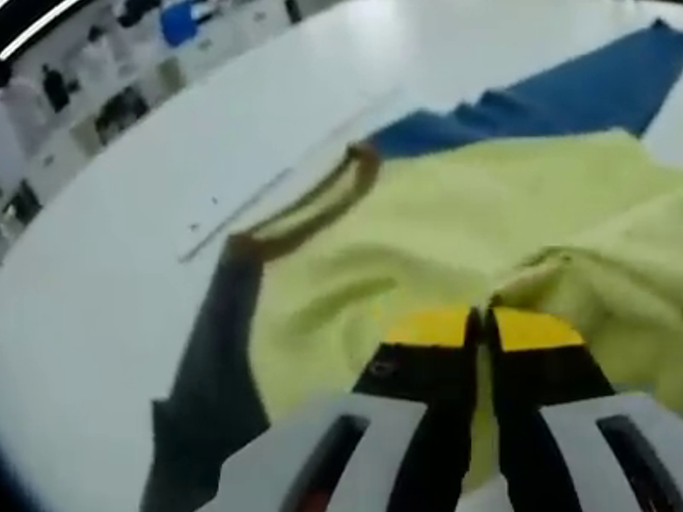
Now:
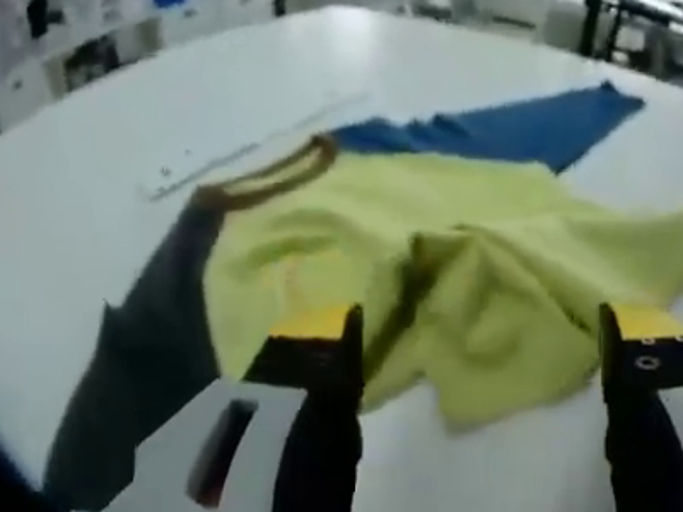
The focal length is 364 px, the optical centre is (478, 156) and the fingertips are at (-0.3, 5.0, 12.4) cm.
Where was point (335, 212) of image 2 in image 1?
[389, 243]
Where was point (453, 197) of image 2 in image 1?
[527, 189]
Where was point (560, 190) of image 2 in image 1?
[648, 155]
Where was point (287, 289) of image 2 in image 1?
[347, 352]
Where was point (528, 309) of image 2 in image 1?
[656, 338]
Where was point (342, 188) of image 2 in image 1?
[392, 208]
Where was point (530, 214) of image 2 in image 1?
[628, 205]
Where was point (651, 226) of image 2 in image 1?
out of view
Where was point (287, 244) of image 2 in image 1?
[338, 296]
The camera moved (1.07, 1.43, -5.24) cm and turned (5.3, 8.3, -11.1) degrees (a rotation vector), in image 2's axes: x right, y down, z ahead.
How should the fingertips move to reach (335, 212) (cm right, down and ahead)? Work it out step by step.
Match in image 1: (389, 243)
Lens distortion: small
With the camera's turn undone = (389, 243) rotated by (-5.3, -8.3, 11.1) degrees = (308, 259)
Disparity in y = 259 − 212 = 47 px
Pixels from centre = 259 − 156 = 103 px
Depth = (focal length × move down − pixels from centre × move ahead) / disparity = (364 × 1.43 − 103 × (-5.24)) / 47 = (520.52 − (-539.72)) / 47 = 1060.24 / 47 = 22.6 cm
Right of the camera ≈ -9.5 cm
Down from the camera ≈ 3.7 cm
From the fingertips = (right, down, depth) − fingertips = (-9.5, 3.7, 22.6) − (-0.3, 5.0, 12.4) = (-9.2, -1.3, 10.2) cm
Between the fingers? no
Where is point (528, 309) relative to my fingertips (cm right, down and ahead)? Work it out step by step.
Match in image 1: (656, 338)
Lens distortion: too large to triangulate
Depth by eye ≈ 17.7 cm
Right of the camera ≈ 2.6 cm
Down from the camera ≈ 8.0 cm
From the fingertips = (right, down, depth) − fingertips = (2.6, 8.0, 17.7) − (-0.3, 5.0, 12.4) = (2.9, 3.0, 5.3) cm
Between the fingers? no
